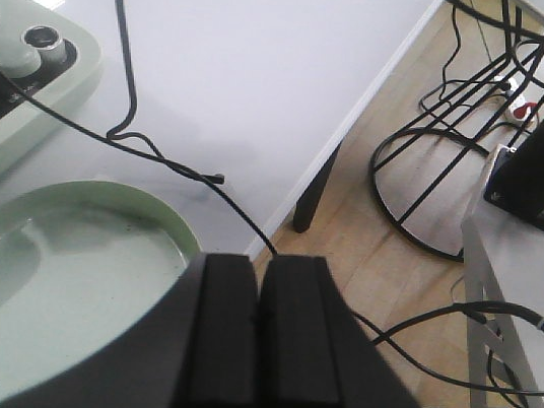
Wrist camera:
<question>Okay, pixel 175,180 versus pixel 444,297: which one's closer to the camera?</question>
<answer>That's pixel 175,180.</answer>
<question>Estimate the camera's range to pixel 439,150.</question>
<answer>Depth: 168.9 cm.</answer>
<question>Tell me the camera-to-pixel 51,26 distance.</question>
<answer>Close to 41.5 cm.</answer>
